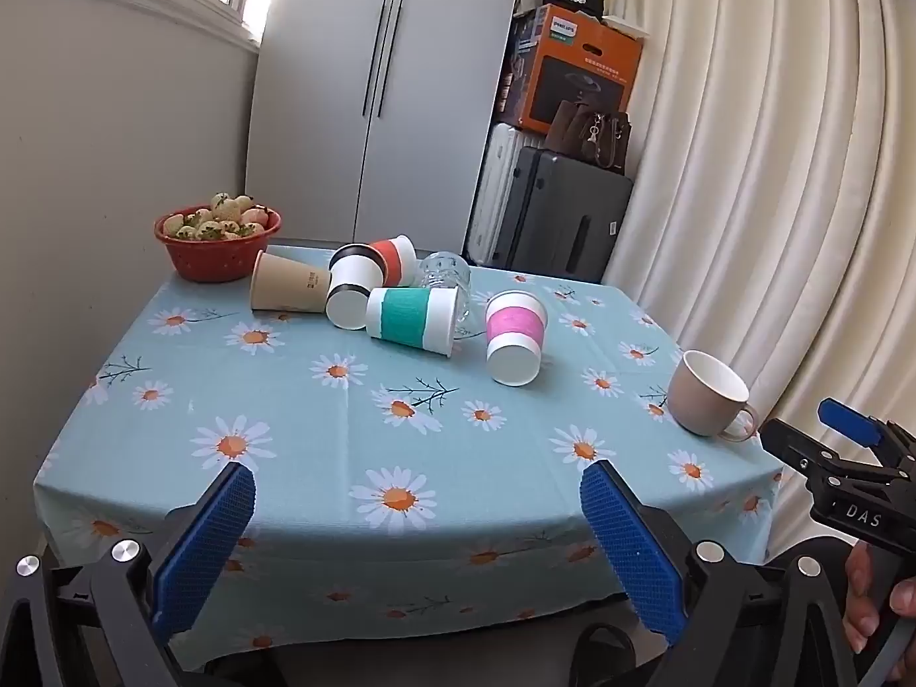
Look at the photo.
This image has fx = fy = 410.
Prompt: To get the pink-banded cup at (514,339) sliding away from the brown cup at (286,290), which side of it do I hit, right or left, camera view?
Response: left

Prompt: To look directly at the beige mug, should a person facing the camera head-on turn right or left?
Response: left

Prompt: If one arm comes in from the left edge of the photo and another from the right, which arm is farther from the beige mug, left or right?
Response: left

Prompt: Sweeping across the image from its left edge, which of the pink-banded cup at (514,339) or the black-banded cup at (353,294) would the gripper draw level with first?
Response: the black-banded cup

